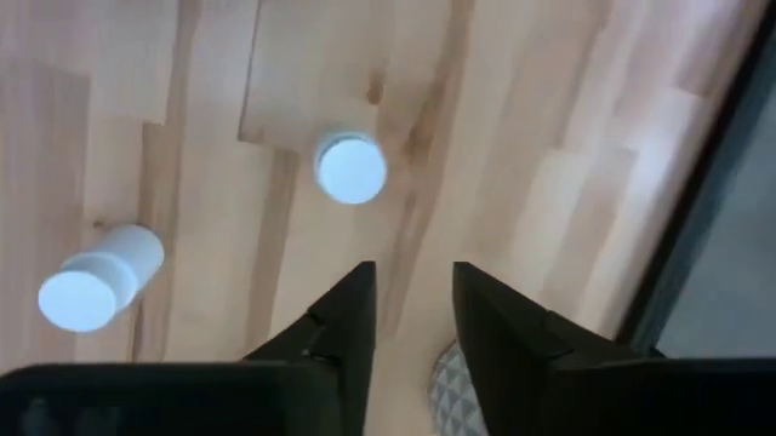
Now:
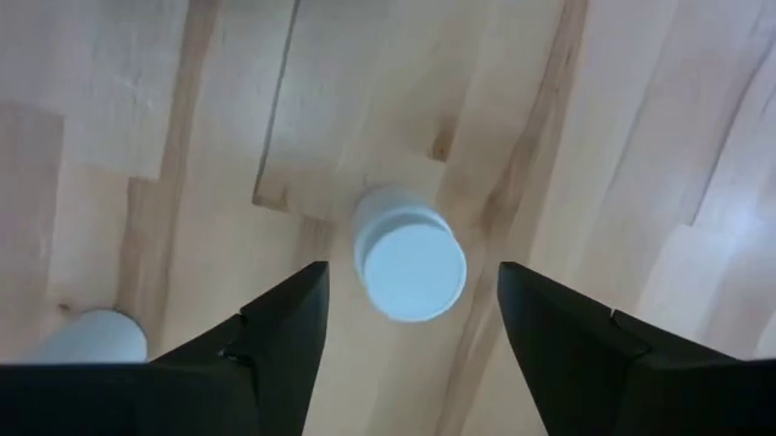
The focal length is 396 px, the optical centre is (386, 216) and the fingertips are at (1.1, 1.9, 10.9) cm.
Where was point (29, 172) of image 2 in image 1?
[65, 122]
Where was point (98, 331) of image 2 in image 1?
[126, 240]
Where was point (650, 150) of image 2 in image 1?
[526, 93]
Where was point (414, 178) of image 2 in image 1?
[355, 118]
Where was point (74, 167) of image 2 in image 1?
[100, 116]
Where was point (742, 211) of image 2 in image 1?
[594, 135]
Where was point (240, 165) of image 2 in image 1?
[226, 111]
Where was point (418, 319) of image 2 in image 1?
[360, 201]
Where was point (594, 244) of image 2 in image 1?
[489, 166]
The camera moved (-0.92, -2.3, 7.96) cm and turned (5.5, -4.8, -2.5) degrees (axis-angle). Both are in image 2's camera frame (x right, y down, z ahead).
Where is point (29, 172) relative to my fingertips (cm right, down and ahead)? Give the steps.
In image 1: (65, 122)
Lens distortion: small
With the camera's turn undone = (65, 122) rotated by (-5.5, 4.8, 2.5) degrees = (125, 154)
Disparity in x = 125 - 29 = 96 px
Pixels from centre = 125 - 386 = -261 px
Depth = (focal length * move right - pixels from centre * move ahead) / disparity = (396 * (-0.92) - (-261) * 7.96) / 96 = (-364.32 - (-2077.56)) / 96 = 1713.24 / 96 = 17.8 cm
Right of the camera ~ -16.3 cm
Down from the camera ~ -2.0 cm
From the fingertips = (right, down, depth) - fingertips = (-16.3, -2.0, 17.8) - (1.1, 1.9, 10.9) = (-17.4, -3.9, 6.9) cm
Would closing now pinch that exact spot? no
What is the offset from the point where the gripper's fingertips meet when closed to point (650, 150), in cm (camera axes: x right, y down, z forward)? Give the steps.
In image 1: (526, 93)
Lens distortion: small
With the camera's turn undone = (526, 93) rotated by (-5.5, 4.8, 2.5) degrees = (565, 137)
Disparity in x = 565 - 650 = -85 px
Pixels from centre = 565 - 386 = 179 px
Depth = (focal length * move right - pixels from centre * move ahead) / disparity = (396 * (-0.92) - 179 * 7.96) / (-85) = (-364.32 - 1424.84) / (-85) = -1789.16 / (-85) = 21.0 cm
Right of the camera ~ 14.2 cm
Down from the camera ~ -3.5 cm
From the fingertips = (right, down, depth) - fingertips = (14.2, -3.5, 21.0) - (1.1, 1.9, 10.9) = (13.1, -5.4, 10.1) cm
Would closing now pinch that exact spot? no
